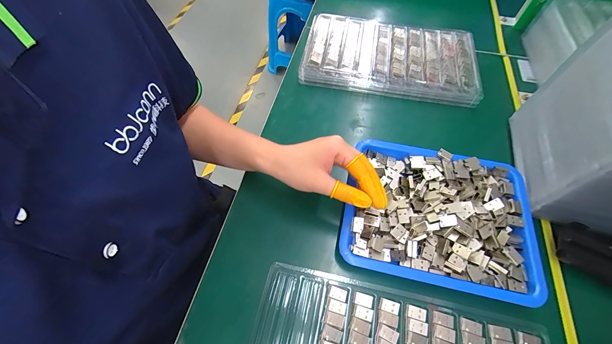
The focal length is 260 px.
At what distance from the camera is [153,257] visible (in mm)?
214

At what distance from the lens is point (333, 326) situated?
0.868ft

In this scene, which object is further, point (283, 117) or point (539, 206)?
point (283, 117)

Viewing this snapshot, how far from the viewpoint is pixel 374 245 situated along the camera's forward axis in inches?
11.99

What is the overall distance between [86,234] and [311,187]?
7.26 inches

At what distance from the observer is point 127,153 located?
7.70 inches

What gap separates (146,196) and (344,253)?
7.92 inches

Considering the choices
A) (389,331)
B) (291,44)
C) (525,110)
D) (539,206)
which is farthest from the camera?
(291,44)

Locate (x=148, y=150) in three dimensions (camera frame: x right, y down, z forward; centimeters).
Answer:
(-12.9, -1.7, 21.3)

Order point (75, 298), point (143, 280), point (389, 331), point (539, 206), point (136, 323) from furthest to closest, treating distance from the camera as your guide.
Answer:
1. point (539, 206)
2. point (389, 331)
3. point (136, 323)
4. point (143, 280)
5. point (75, 298)

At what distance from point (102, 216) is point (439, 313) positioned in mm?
318

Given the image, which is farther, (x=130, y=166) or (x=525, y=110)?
(x=525, y=110)

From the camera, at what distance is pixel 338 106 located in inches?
17.15

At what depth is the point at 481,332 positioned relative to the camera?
26.5 cm

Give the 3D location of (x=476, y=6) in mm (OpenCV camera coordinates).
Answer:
(369, -359, 563)

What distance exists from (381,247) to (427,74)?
0.305 meters

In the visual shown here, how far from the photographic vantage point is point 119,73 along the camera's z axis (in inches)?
7.72

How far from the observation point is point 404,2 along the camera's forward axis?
0.617 meters

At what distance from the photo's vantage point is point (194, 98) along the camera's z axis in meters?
0.347

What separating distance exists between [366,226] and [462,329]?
138 millimetres

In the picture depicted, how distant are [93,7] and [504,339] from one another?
453mm

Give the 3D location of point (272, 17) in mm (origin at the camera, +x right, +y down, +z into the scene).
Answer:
(-177, -817, 1371)

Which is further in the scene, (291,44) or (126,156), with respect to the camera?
(291,44)
